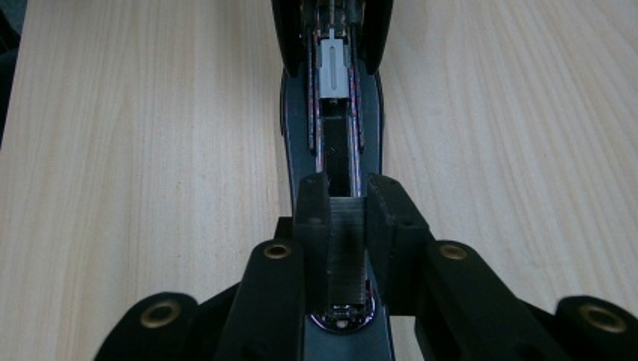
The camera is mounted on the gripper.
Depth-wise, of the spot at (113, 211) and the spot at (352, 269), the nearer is the spot at (352, 269).
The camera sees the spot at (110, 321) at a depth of 151 mm.
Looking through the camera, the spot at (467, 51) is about 186 mm away.
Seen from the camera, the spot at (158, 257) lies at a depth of 159 mm.
